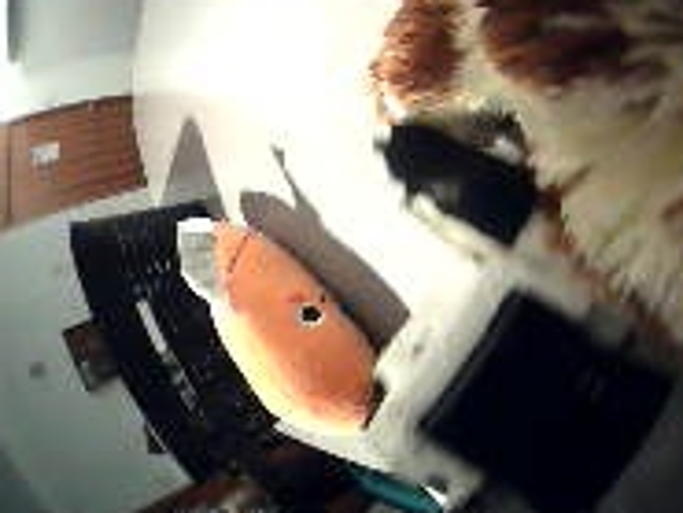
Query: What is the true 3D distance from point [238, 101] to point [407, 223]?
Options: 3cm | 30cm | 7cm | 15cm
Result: 15cm
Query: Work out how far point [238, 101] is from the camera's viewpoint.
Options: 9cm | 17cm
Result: 17cm
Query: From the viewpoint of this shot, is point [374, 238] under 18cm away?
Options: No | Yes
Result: Yes
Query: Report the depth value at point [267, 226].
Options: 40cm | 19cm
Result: 19cm
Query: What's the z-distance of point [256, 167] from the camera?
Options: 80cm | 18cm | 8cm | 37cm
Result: 18cm
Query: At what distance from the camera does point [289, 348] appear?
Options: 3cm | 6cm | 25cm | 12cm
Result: 12cm
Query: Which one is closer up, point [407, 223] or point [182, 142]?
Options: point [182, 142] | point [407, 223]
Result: point [407, 223]
